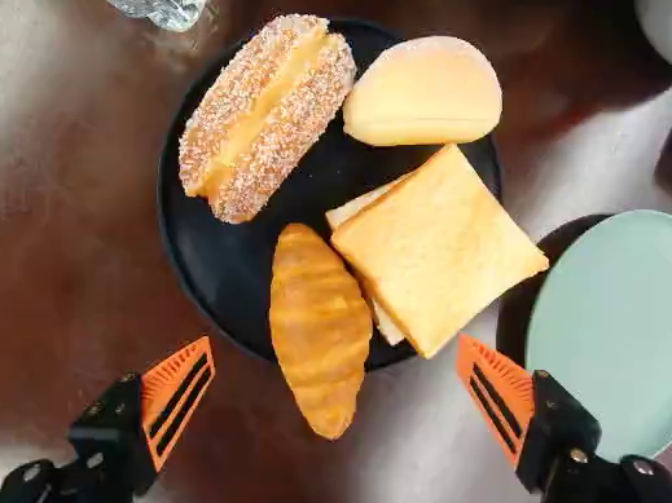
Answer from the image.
what depth is the spot at pixel <352, 371> at
Reply in plain English.
=> 19.1 cm.
Measure the straight-line distance from the spot at pixel <646, 369> to the spot at pixel <253, 263>. Reply in plain English.
=> Close to 39.9 cm.
Does the gap between the lens and the spot at pixel <113, 123> exceed 10 cm? Reply YES or NO.
=> YES.
What's the distance to the spot at pixel <646, 369> from the camera position? Reply in plain English.
=> I'd estimate 30.2 cm.
At what distance from the camera does the spot at pixel <369, 203> appear? Reply in plain English.
=> 21.4 cm or so.
Report the depth value at the spot at pixel <307, 91>. Reply in plain English.
=> The depth is 17.4 cm.
What distance is the spot at pixel <27, 82> from the camera at? Reply in plain English.
=> Looks like 19.4 cm.
distance camera the spot at pixel <253, 263>
Reply in plain English.
=> It's about 22.1 cm away.
